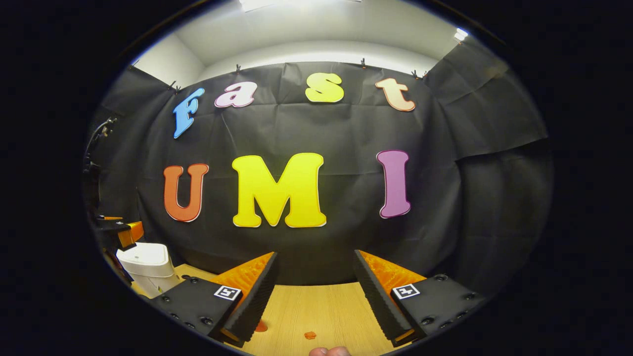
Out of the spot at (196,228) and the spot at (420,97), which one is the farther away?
The spot at (420,97).
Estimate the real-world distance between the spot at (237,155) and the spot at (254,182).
0.163m.
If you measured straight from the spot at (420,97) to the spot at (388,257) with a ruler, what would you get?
1.075m.
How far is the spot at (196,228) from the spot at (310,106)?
0.806m.
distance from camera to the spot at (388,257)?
0.571m.
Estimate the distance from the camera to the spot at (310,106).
0.651m.
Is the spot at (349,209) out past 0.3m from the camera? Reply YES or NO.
YES.
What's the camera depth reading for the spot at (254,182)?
0.554m.
